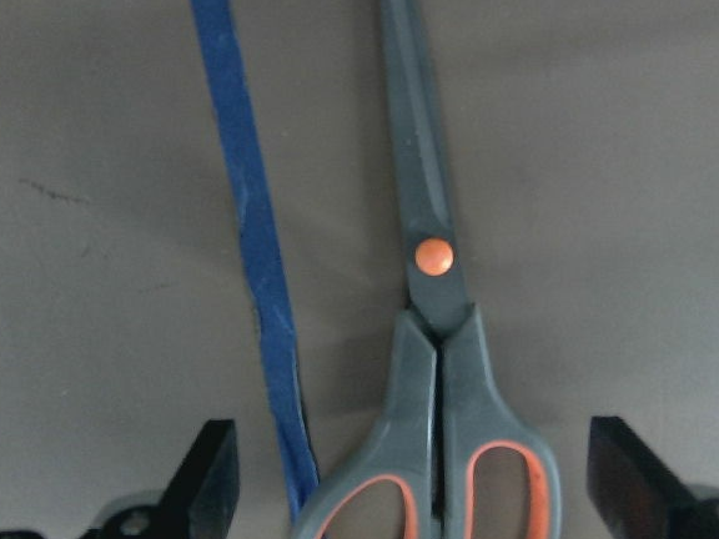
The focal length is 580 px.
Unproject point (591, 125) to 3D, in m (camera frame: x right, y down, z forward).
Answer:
(0.064, -0.040, 0.160)

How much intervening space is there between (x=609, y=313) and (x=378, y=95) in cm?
9.2

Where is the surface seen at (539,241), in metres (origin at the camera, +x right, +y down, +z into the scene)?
(0.052, -0.008, 0.164)

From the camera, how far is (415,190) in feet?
0.525

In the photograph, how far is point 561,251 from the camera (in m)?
0.165

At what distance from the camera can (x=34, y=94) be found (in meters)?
0.154

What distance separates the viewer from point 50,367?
0.166m

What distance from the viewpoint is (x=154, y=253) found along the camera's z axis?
6.46 inches

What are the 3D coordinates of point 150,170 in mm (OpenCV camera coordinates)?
(-58, -28, 160)

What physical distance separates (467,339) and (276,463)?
0.067m

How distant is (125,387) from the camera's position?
0.557 feet

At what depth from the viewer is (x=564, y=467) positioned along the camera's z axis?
0.173 metres

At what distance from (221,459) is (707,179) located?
0.151 meters

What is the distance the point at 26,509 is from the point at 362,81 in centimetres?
15.7

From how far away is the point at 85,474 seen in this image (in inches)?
6.73

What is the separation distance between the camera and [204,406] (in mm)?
170

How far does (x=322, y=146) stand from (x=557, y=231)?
0.071 m

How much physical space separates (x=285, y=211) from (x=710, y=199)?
0.121m
